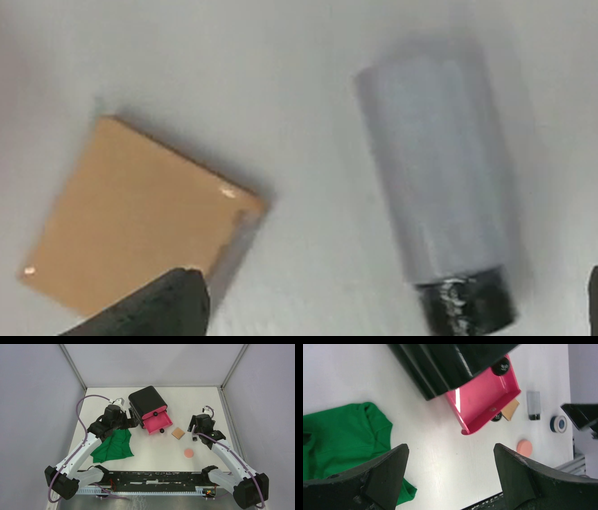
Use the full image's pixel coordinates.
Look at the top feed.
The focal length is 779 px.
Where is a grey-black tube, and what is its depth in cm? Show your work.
Pixel: (444, 184)
Endpoints: (410, 40), (486, 335)
Size in the image = √((486 - 410)² + (335 - 40)²) = 305 px
True size ≈ 10.4 cm
Distance = focal length × true size / size in the image = 779 × 10.4 / 305 = 26.6 cm
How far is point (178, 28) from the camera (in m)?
0.277
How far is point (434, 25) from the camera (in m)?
0.269
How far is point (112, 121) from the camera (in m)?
0.270
